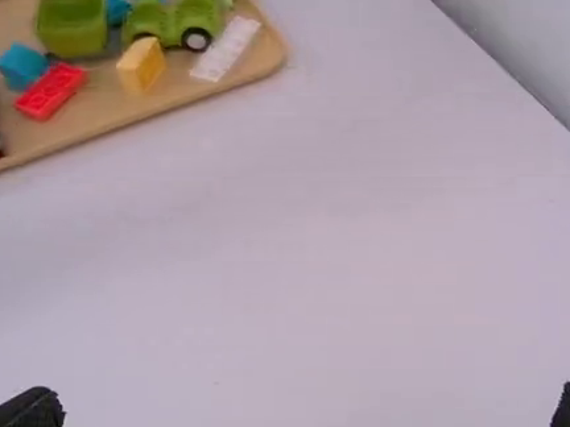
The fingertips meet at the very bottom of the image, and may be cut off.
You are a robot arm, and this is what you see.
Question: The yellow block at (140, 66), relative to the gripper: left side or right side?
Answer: Left, I think.

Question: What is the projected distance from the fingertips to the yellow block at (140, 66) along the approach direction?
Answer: Around 0.412 meters to go.

